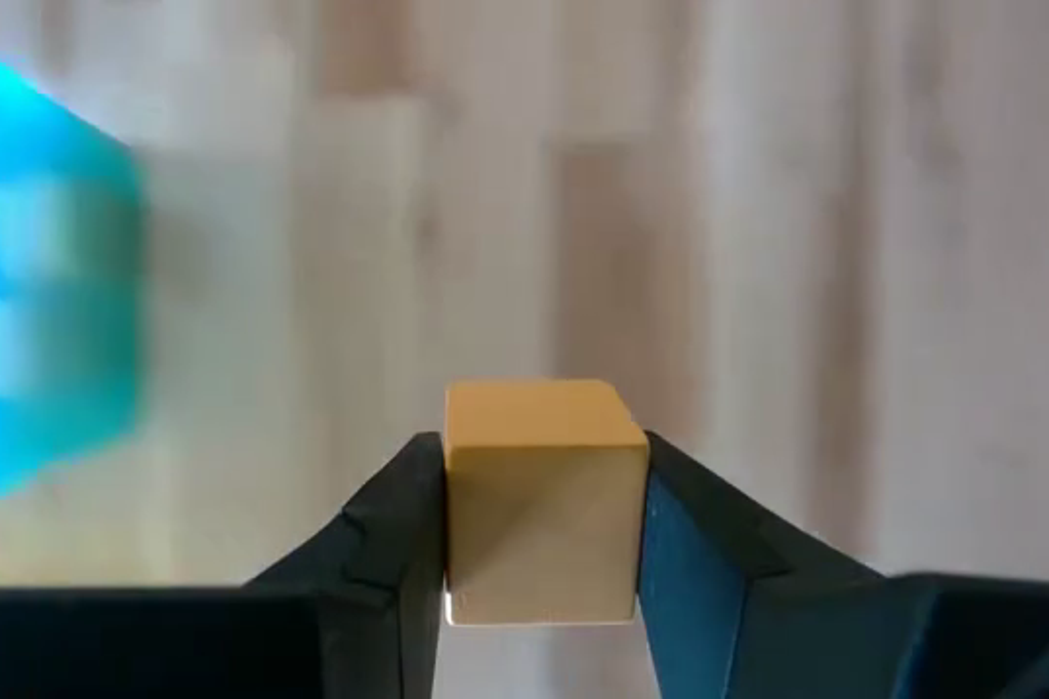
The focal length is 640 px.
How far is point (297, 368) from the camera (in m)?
0.204
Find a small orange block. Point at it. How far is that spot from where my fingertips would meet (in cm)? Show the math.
Where the fingertips would meet: pixel (537, 467), depth ≈ 11.0 cm
Small orange block: pixel (545, 459), depth ≈ 8.5 cm
Forward = object depth - fingertip depth = 8.5 - 11.0 = -2.5 cm
Right of the fingertips ≈ -0.1 cm
Down from the fingertips ≈ -0.5 cm
Total distance = sqrt(forward^2 + right^2 + down^2) = sqrt((-2.5)^2 + (-0.1)^2 + (-0.5)^2) = 2.6 cm
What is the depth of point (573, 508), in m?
0.087
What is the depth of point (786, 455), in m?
0.167
